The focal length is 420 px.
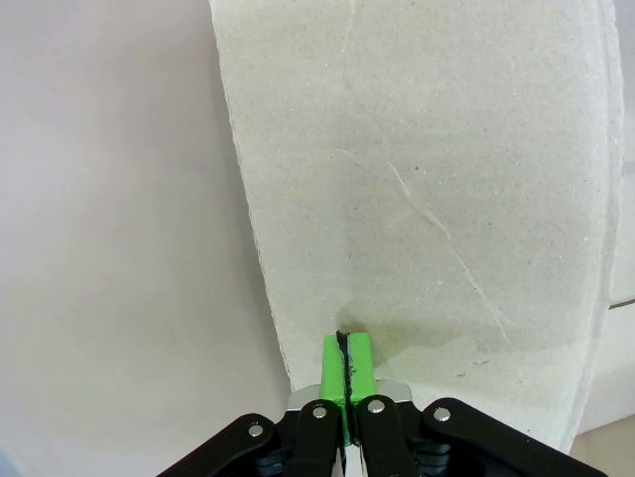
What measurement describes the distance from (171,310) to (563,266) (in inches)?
7.82

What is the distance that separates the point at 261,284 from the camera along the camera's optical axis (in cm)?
21.6

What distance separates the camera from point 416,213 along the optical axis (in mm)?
138

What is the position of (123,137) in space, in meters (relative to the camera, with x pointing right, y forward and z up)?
(-0.098, 0.190, 0.051)

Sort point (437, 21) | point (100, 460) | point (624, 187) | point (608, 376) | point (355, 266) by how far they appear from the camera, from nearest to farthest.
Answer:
1. point (437, 21)
2. point (355, 266)
3. point (624, 187)
4. point (608, 376)
5. point (100, 460)

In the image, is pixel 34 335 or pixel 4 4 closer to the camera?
pixel 4 4

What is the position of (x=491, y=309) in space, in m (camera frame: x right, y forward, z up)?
(0.065, 0.144, -0.026)

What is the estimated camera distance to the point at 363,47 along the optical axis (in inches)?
4.83

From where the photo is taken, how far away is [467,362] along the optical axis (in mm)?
153

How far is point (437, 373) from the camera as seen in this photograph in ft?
0.518

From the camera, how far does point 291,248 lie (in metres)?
0.154

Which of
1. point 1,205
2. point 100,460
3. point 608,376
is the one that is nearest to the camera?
point 1,205

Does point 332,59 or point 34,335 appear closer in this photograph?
point 332,59

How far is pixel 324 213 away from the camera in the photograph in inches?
5.76

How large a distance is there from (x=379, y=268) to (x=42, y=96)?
0.644 feet

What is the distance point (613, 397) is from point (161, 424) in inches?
13.31

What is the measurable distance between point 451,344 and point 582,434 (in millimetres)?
219

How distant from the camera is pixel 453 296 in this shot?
146 mm

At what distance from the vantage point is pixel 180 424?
0.261m

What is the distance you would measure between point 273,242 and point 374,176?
46 millimetres

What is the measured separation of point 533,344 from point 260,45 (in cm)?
15.0

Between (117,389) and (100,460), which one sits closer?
(117,389)

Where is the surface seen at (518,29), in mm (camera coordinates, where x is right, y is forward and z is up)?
(64, 109, 66)
